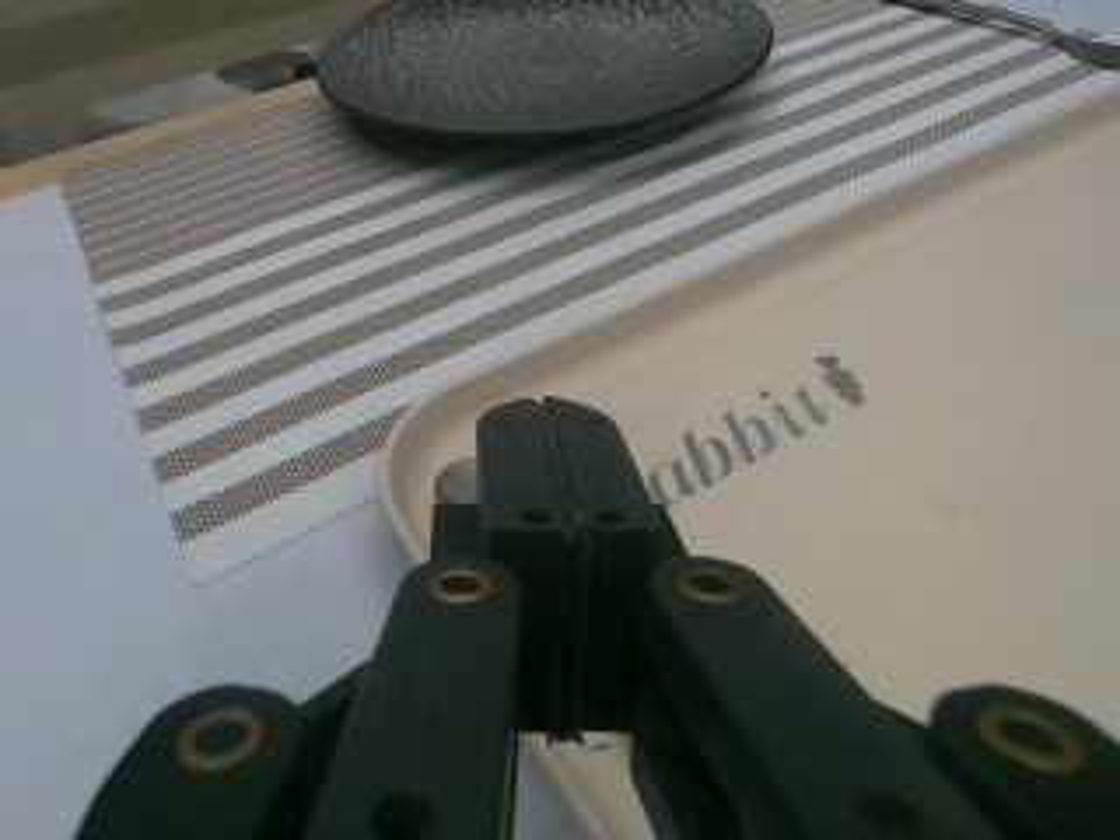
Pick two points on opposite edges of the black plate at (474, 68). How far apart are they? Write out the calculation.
Actual size ≈ 18.9 cm
Edges: (320, 68), (754, 68)
Apparent size = 754 − 320 = 434 px
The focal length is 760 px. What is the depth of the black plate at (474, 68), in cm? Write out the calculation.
Distance from the camera = focal length × actual size / apparent size = 760 × 18.9 / 434 = 33.1 cm
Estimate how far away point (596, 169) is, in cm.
30.0
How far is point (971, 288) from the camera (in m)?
0.23
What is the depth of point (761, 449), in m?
0.19
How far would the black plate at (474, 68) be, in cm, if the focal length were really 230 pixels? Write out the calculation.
Distance from the camera = focal length × actual size / apparent size = 230 × 18.9 / 434 = 10.0 cm
